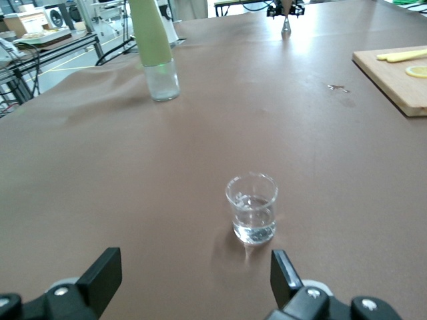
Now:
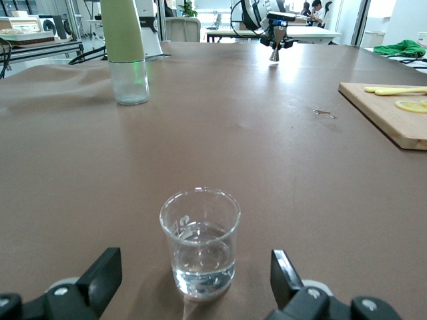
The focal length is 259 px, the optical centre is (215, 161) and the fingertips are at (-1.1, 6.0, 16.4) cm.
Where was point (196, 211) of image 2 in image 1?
[247, 189]
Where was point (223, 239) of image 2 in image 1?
[266, 206]
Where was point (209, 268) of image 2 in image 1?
[258, 225]
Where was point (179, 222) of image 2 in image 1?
[235, 196]
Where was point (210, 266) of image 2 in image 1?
[258, 223]
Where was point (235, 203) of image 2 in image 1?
[272, 181]
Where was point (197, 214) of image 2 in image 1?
[248, 190]
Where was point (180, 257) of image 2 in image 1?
[239, 218]
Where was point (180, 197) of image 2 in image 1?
[237, 180]
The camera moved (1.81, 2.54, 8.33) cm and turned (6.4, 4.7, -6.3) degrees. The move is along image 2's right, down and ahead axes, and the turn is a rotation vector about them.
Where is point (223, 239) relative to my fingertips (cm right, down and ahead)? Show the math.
Same point in image 1: (266, 206)
Lens distortion: small
Corrected for the turn = (266, 206) rotated by (-6.4, -4.7, 6.3) degrees = (238, 240)
Shift in x = 238 - 223 = 15 px
Pixels from centre = 238 - 215 = 23 px
Depth = (focal length * move right - pixels from centre * move ahead) / shift = (259 * 1.81 - 23 * 8.33) / 15 = (468.79 - 191.59) / 15 = 277.2 / 15 = 18.5 cm
Right of the camera = (x - centre x) * depth / focal length = (223 - 215) * 18.5 / 259 = 0.6 cm
Down from the camera = (y - centre y) * depth / focal length = (239 - 161) * 18.5 / 259 = 5.6 cm
From the fingertips = (right, down, depth) - fingertips = (0.6, 5.6, 18.5) - (-1.1, 6.0, 16.4) = (1.7, -0.4, 2.1) cm
Between the fingers? no
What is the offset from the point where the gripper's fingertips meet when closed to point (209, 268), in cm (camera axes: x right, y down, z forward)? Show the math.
Same point in image 1: (258, 225)
Lens distortion: small
Corrected for the turn = (258, 225) rotated by (-6.4, -4.7, 6.3) degrees = (229, 259)
Shift in x = 229 - 209 = 20 px
Pixels from centre = 229 - 215 = 14 px
Depth = (focal length * move right - pixels from centre * move ahead) / shift = (259 * 1.81 - 14 * 8.33) / 20 = (468.79 - 116.62) / 20 = 352.17 / 20 = 17.6 cm
Right of the camera = (x - centre x) * depth / focal length = (209 - 215) * 17.6 / 259 = -0.4 cm
Down from the camera = (y - centre y) * depth / focal length = (268 - 161) * 17.6 / 259 = 7.3 cm
From the fingertips = (right, down, depth) - fingertips = (-0.4, 7.3, 17.6) - (-1.1, 6.0, 16.4) = (0.7, 1.3, 1.2) cm
Between the fingers? maybe
